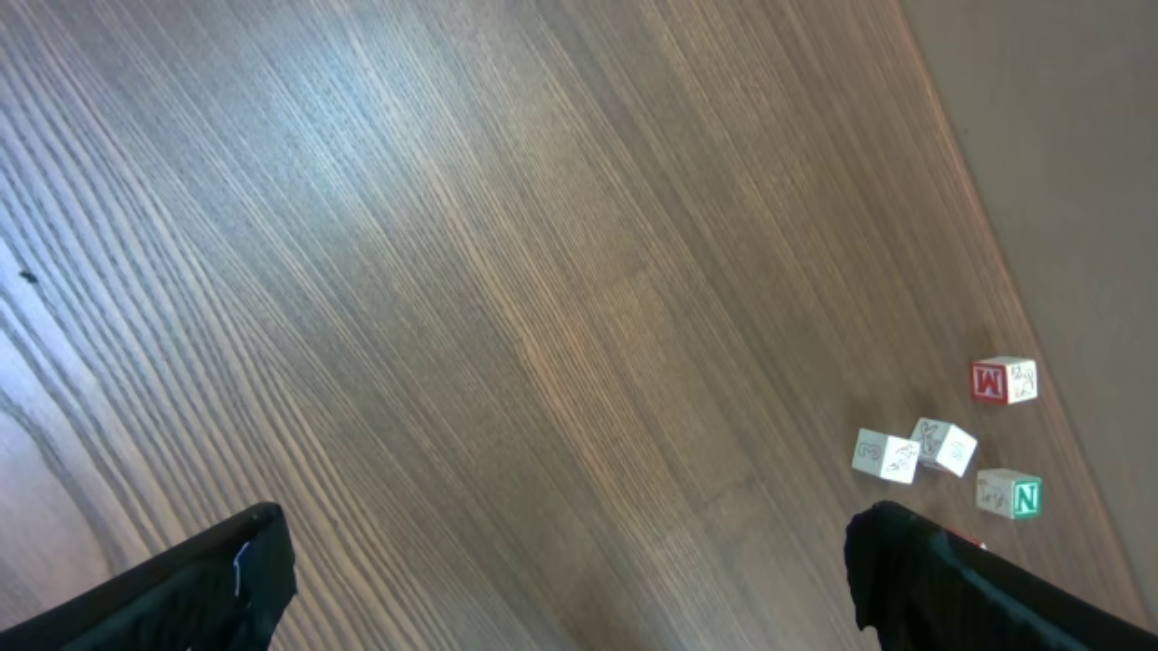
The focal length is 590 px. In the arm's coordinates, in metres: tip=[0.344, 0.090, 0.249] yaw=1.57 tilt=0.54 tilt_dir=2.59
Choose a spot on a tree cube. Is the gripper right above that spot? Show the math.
Tree cube: pixel (887, 454)
Spot straight below the gripper: (446, 381)
Gap right in the image: about 0.300 m
Gap up in the image: about -0.055 m
Image right, in the arm's axes = (cos(yaw), sin(yaw)) = (cos(1.57), sin(1.57)) = (0.001, 1.000)
Image up, in the arm's axes = (-sin(yaw), cos(yaw)) = (-1.000, 0.001)
Move = gap right * image right + gap up * image up = 0.300 * (0.001, 1.000) + (-0.055) * (-1.000, 0.001) = (0.055, 0.300) m
Target = tip + move = (0.344, 0.090) + (0.055, 0.300) = (0.399, 0.390) m
Length of the move = sqrt(0.055^2 + 0.300^2) = 0.305 m
Lined up (within 0.02 m)? 0.305 >= 0.02, so no
